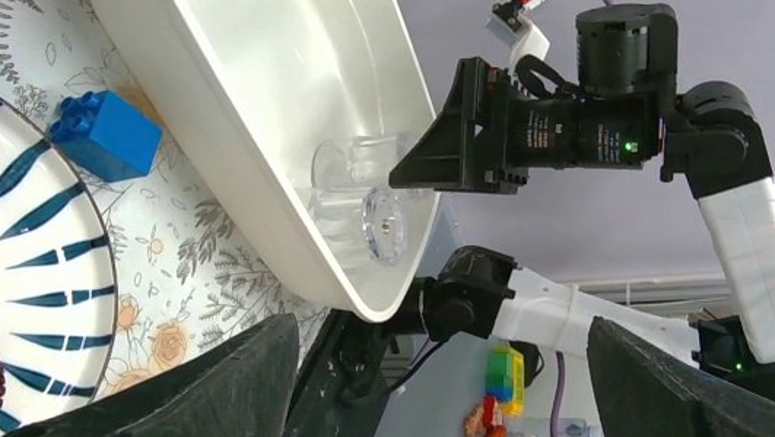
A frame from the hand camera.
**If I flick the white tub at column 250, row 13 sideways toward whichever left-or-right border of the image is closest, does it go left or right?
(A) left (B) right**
A

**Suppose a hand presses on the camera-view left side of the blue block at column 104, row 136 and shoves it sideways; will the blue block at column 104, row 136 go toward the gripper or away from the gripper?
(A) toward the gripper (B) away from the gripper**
A

